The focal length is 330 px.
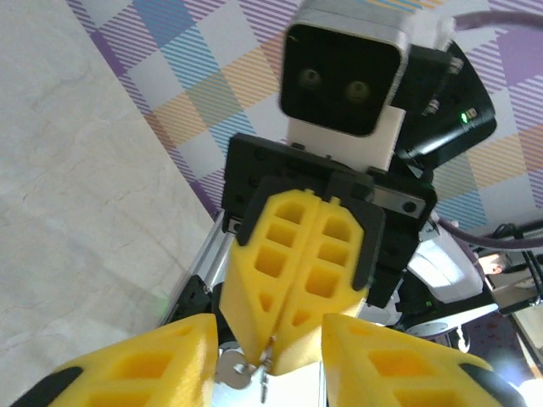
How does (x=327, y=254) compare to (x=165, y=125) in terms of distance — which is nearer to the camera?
(x=327, y=254)

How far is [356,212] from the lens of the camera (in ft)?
0.436

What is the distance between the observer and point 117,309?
43.9 cm

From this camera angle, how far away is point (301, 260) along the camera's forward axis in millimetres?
118

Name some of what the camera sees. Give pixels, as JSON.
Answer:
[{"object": "key", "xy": [229, 370]}]

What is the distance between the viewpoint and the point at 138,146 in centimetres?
59.6

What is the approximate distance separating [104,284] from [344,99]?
418 mm

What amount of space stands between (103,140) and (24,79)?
0.410ft

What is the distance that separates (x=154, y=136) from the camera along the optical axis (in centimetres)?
64.9

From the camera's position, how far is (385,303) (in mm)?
171

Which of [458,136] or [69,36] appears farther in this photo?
[69,36]

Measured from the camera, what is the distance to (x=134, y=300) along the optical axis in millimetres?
468

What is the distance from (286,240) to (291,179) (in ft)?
0.108

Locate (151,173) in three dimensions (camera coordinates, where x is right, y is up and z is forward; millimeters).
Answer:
(-208, 56, 601)

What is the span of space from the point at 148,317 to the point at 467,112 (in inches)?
18.19

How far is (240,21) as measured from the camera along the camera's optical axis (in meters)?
0.590

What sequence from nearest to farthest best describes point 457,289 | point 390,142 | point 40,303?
point 390,142 → point 40,303 → point 457,289

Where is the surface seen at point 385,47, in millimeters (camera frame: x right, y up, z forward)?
(39, 51, 108)
